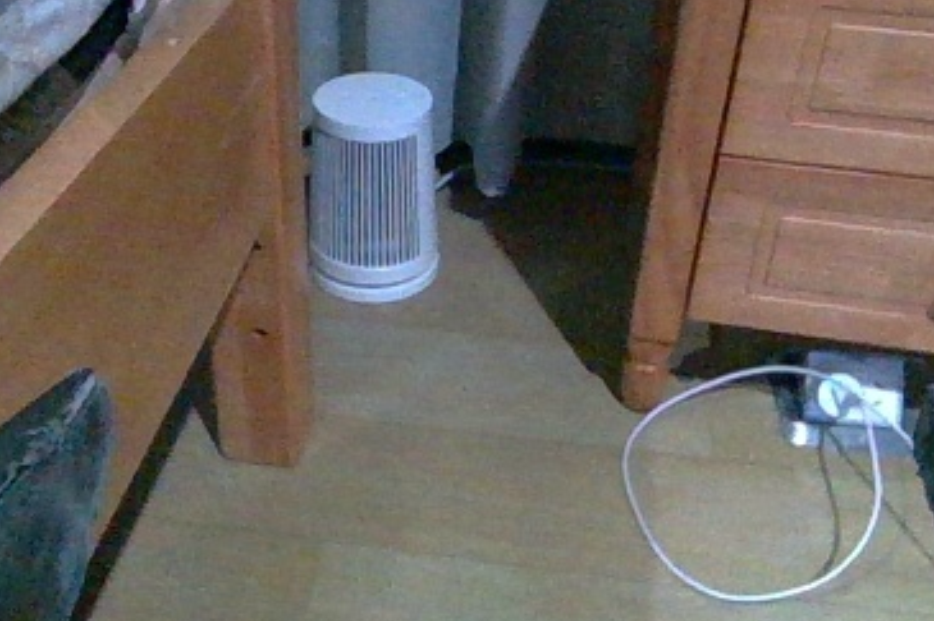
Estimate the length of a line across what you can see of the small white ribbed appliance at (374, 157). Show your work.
Physical size ≈ 22.2 cm
Opposite edges: (374, 72), (374, 302)
Size in the image = 302 − 72 = 230 px
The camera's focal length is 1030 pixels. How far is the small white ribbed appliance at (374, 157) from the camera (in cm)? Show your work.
Depth = focal length × physical size / size in the image = 1030 × 22.2 / 230 = 99.4 cm
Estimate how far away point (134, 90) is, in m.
0.434
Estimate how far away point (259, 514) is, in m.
0.774
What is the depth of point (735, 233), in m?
0.744
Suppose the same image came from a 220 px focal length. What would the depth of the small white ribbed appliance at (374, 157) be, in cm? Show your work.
Depth = focal length × physical size / size in the image = 220 × 22.2 / 230 = 21.2 cm
